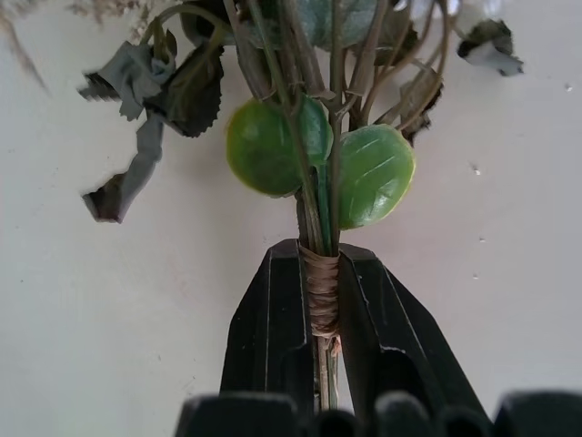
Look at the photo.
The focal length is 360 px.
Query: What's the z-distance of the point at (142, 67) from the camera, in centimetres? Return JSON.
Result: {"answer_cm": 10.1}
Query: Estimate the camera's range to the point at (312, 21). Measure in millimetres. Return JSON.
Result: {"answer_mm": 78}
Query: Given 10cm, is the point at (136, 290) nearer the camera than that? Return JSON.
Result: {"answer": false}
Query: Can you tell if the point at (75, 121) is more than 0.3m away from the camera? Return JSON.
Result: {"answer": false}
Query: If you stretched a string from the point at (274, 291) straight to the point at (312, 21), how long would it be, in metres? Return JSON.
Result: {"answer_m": 0.059}
